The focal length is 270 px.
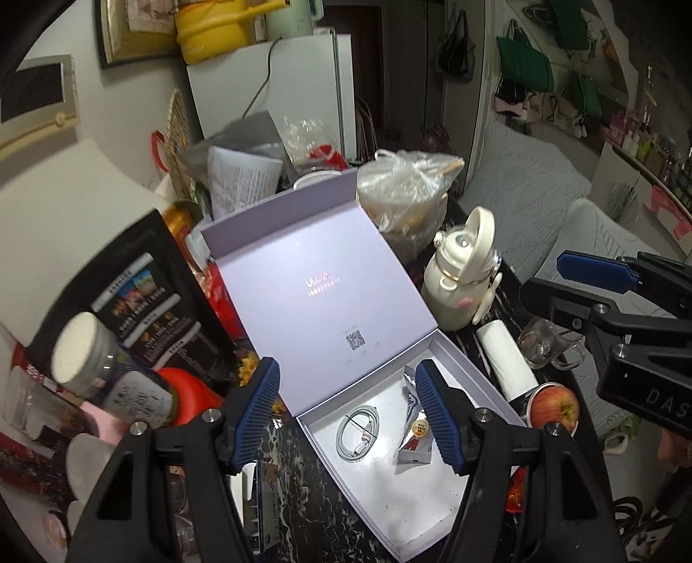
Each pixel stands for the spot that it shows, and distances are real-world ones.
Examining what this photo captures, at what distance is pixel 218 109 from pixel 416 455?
37.88 inches

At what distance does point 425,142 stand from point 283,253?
2344mm

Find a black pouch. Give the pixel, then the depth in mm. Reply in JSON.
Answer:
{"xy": [143, 294], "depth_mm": 215}

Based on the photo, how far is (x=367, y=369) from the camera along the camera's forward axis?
0.31 metres

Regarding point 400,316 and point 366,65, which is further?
point 366,65

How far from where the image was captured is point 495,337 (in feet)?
1.18

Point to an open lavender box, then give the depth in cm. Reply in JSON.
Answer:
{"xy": [391, 503], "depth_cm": 25.0}

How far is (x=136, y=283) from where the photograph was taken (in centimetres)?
20.6

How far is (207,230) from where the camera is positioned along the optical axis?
28.1 centimetres

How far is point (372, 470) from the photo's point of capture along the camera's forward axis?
28.1 centimetres

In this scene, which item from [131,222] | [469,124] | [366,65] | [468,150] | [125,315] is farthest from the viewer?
[366,65]

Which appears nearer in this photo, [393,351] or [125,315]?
[125,315]

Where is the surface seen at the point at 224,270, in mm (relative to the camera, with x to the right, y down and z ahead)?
(-155, -29, 316)

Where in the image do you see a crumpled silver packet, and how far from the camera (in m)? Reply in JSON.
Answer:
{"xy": [416, 433], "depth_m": 0.269}

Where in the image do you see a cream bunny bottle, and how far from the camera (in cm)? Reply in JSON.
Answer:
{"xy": [459, 276], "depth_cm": 30.8}

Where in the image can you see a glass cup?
[540, 346]

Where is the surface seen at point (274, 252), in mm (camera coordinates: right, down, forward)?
(-91, -52, 336)

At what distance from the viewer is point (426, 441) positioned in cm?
27.5

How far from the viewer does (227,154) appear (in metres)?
0.36

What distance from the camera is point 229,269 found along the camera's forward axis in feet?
1.04

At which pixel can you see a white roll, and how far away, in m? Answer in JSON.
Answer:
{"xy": [506, 360], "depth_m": 0.337}

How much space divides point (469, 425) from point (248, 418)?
0.07m

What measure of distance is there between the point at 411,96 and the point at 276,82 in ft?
8.77
